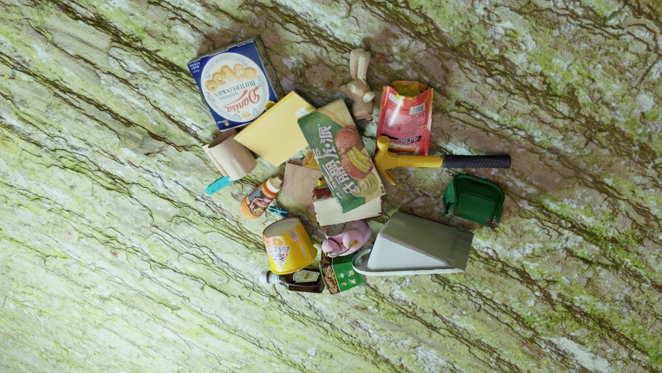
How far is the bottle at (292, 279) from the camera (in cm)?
138.3
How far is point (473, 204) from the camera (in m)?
1.054
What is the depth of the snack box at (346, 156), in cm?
107.3
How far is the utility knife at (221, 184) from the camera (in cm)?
129.0
